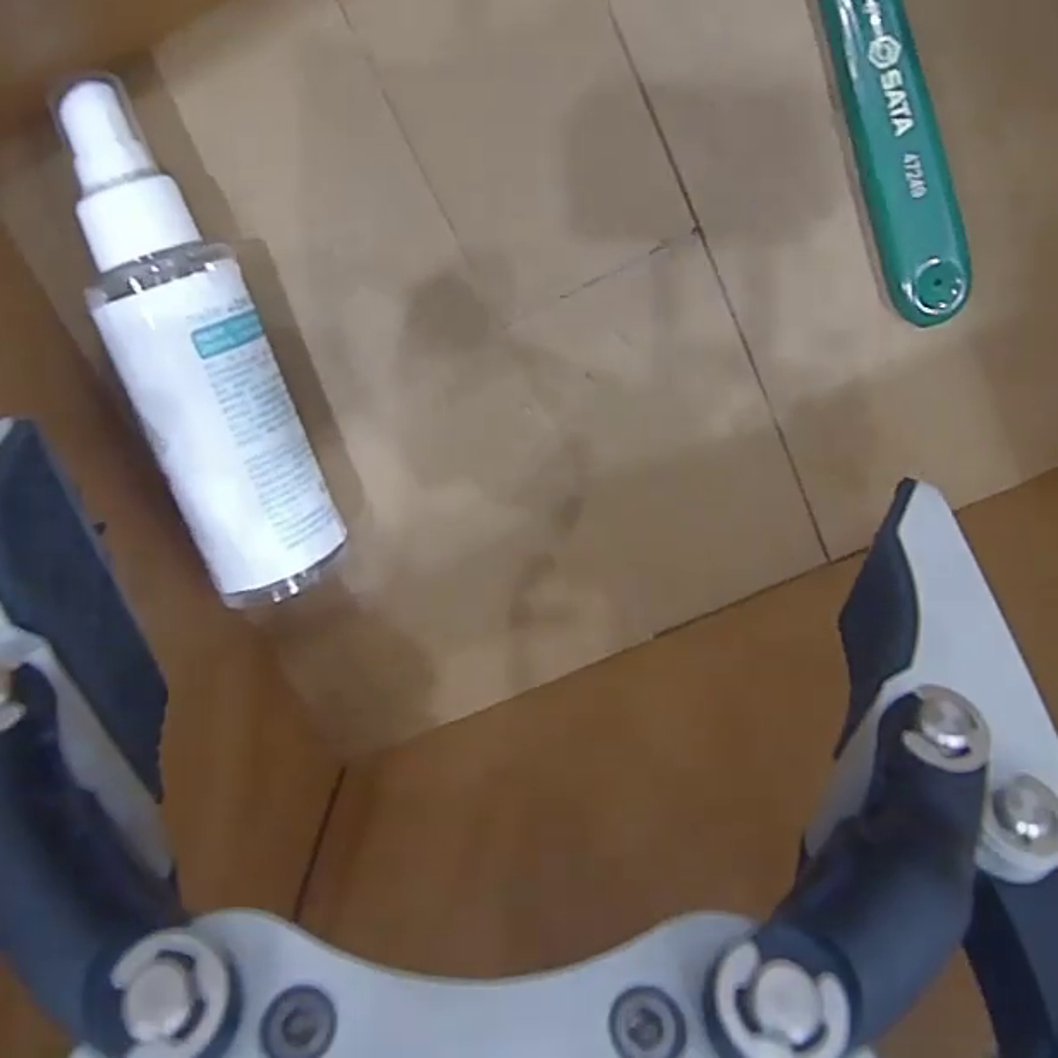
Question: Actual length of the small spray bottle, please. Measure in cm.
Answer: 14.3 centimeters

Question: Can you tell whether the small spray bottle is broader than 10 centimeters? True or false?
Answer: False

Question: Where along the depth axis is the wrench, counting from the camera (cm)?
Answer: 20.2 centimeters

